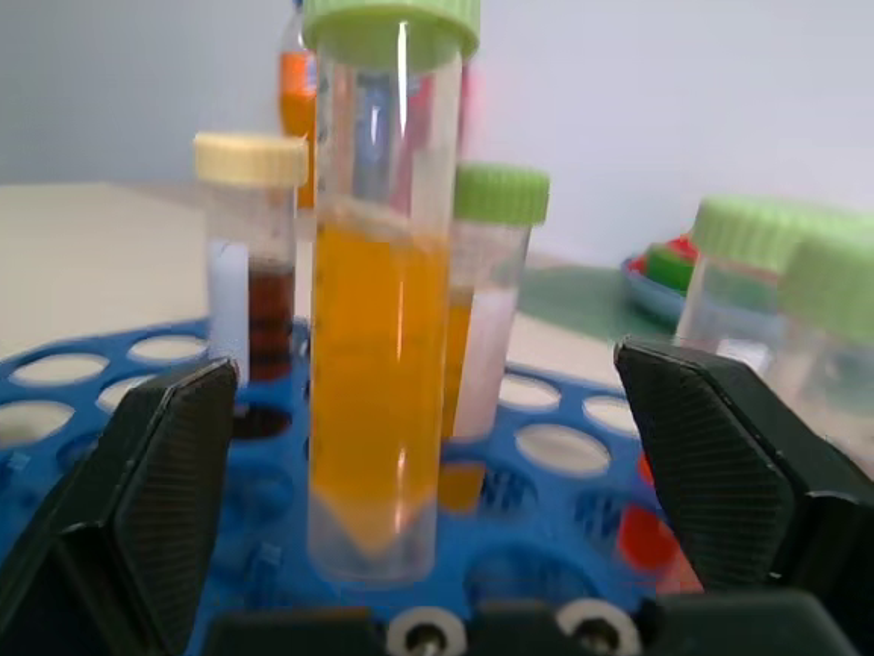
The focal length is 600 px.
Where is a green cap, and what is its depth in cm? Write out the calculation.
Location: (496, 193)
Edge pixels: (499, 223), (504, 165)
Apparent span = √((504 − 499)² + (223 − 165)²) = 58 px
True span ≈ 1.5 cm
Depth = focal length × true span / apparent span = 600 × 1.5 / 58 = 15.5 cm
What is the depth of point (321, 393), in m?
0.118
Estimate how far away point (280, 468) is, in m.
0.154
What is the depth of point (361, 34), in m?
0.099
